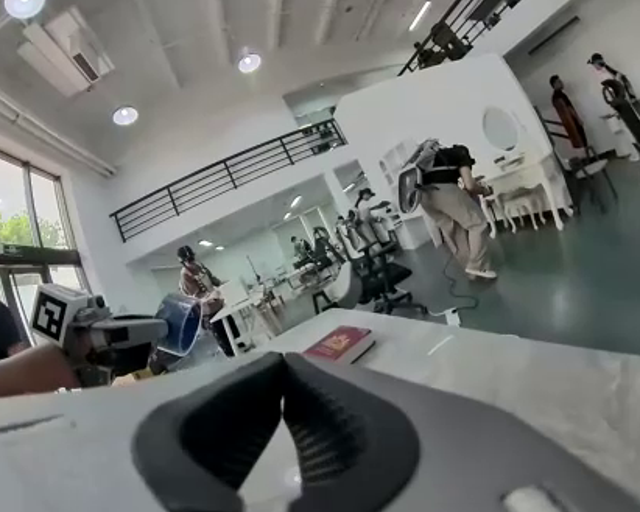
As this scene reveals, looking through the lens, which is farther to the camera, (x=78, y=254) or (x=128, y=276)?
(x=128, y=276)

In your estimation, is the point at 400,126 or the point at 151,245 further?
the point at 151,245

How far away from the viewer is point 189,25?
3196 mm

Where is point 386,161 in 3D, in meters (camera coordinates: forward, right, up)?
(4.584, 1.412, 1.921)

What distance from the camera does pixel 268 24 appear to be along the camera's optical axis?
430.7 centimetres

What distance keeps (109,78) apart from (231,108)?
3.067m

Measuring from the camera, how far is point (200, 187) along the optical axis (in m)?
4.984

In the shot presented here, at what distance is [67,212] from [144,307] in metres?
2.720

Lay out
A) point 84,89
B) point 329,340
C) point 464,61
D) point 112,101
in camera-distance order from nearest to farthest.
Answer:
point 329,340 → point 464,61 → point 84,89 → point 112,101

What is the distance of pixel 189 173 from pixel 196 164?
0.995ft

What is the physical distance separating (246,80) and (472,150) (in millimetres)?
5764

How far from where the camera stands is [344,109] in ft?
16.778

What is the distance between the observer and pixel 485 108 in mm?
2485

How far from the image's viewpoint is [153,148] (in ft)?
15.242

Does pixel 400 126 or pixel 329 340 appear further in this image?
pixel 400 126

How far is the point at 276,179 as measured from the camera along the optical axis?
5359 millimetres

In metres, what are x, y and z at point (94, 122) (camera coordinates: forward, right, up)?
(3.653, -5.510, 3.290)

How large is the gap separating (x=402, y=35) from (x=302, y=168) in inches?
260.91

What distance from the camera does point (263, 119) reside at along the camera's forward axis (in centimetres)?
535.5

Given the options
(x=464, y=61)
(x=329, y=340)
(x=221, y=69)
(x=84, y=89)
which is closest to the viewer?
(x=329, y=340)

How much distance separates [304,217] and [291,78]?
429.8 centimetres

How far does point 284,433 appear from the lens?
0.445 m

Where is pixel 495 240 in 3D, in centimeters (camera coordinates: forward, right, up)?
(291.0, 241.7, 17.3)
